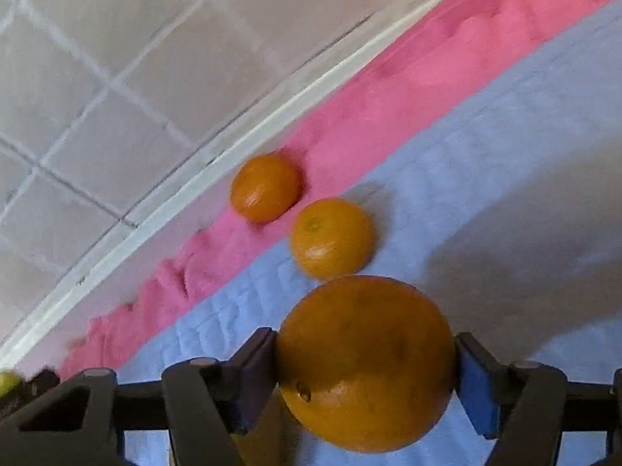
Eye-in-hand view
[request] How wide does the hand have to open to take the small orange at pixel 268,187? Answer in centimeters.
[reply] roughly 4.3 cm
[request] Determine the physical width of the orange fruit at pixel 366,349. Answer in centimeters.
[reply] roughly 4.6 cm
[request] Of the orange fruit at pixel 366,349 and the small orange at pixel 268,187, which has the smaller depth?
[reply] the orange fruit
